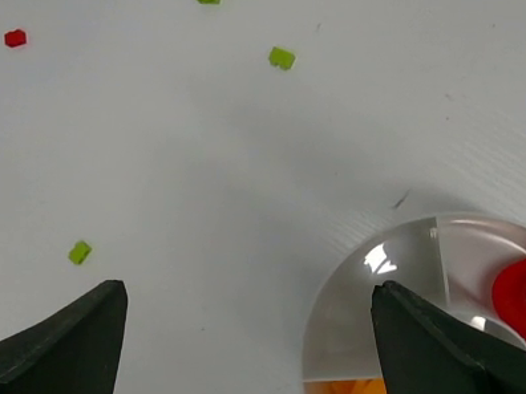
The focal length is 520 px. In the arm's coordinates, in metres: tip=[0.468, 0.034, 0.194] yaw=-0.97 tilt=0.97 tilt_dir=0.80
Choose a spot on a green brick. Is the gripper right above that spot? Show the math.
Green brick: at (81, 250)
Spot straight below the gripper: (336, 276)
Gap right in the image ≈ -0.197 m
Gap up in the image ≈ 0.020 m
Image right, in the arm's axes = (cos(yaw), sin(yaw)) = (cos(-0.97), sin(-0.97)) = (0.565, -0.825)
Image up, in the arm's axes = (-sin(yaw), cos(yaw)) = (0.825, 0.565)
Move = gap right * image right + gap up * image up = -0.197 * (0.565, -0.825) + 0.020 * (0.825, 0.565) = (-0.095, 0.174) m
New position = tip + move = (0.468, 0.034) + (-0.095, 0.174) = (0.373, 0.208) m
Length of the move = sqrt((-0.095)^2 + 0.174^2) = 0.198 m
Lined up (within 0.02 m)? 0.198 >= 0.02, so no
